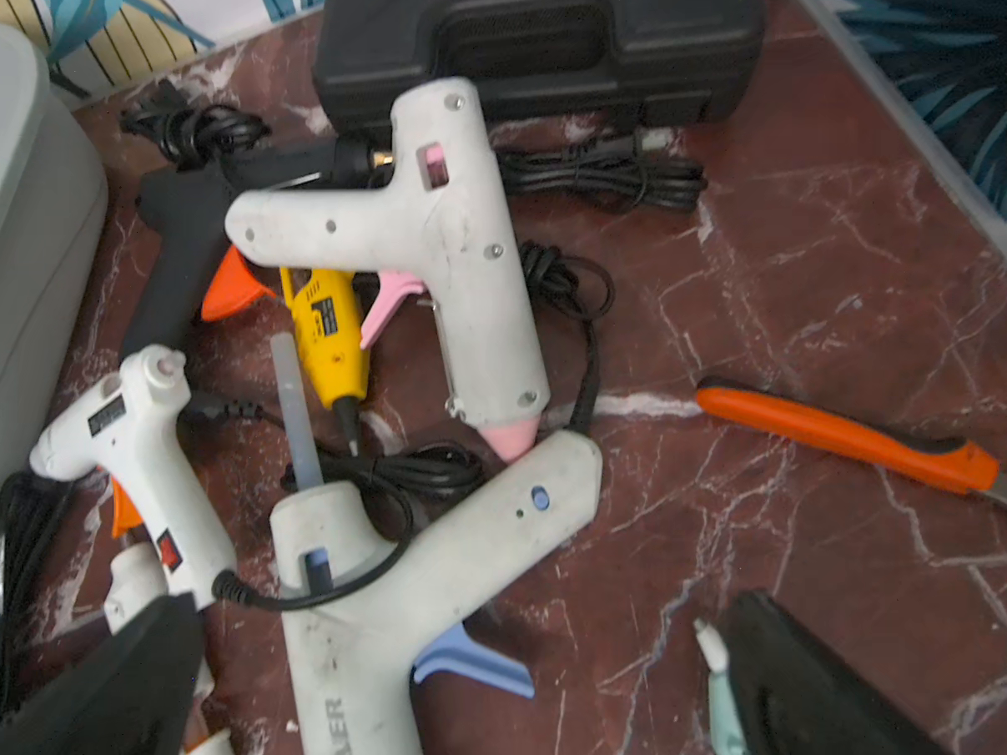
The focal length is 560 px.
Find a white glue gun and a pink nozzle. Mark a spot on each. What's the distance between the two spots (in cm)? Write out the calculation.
White glue gun: at (424, 231), depth ≈ 24.7 cm
Pink nozzle: at (507, 440), depth ≈ 25.7 cm
Difference across the image ≈ 9.5 cm
Depth difference = 25.7 - 24.7 = 1.0 cm
Straight-line distance = √(difference across the image² + depth difference²) = √(9.5² + 1.0²) = 9.6 cm
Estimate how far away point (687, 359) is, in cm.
27.5
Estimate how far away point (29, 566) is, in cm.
28.7
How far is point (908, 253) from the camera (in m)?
0.274
